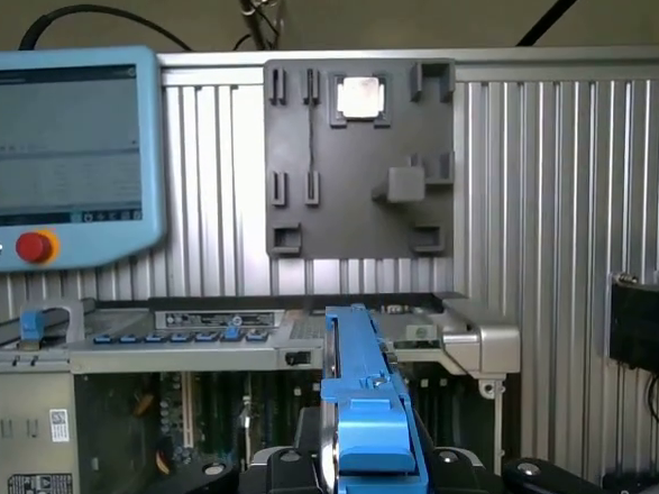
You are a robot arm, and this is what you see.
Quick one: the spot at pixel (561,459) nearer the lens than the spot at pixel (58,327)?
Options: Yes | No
No

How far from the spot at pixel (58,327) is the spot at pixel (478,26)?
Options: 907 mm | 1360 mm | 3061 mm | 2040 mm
1360 mm

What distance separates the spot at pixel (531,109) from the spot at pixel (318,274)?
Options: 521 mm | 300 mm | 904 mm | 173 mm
300 mm

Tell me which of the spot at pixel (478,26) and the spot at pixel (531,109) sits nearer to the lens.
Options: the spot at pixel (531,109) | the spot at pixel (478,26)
the spot at pixel (531,109)

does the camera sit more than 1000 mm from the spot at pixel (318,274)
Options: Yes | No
No

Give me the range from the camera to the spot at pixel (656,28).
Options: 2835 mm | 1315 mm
1315 mm

